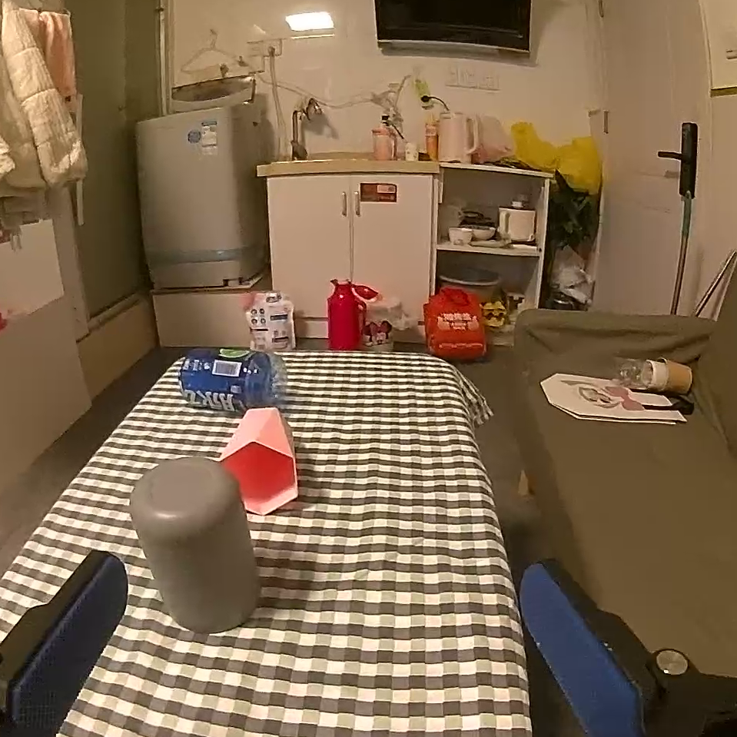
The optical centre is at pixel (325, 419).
(1) Report x, y, z in cm for the blue bottle, relative to the camera, with axes x right, y up, z backward.
Solution: (-10.4, 4.3, -50.2)
(2) Please provide the camera-relative position of the pink hexagonal cup as an (x, y, z) triple in cm, using the convention x right, y up, z backward.
Solution: (-5.3, -2.9, -37.0)
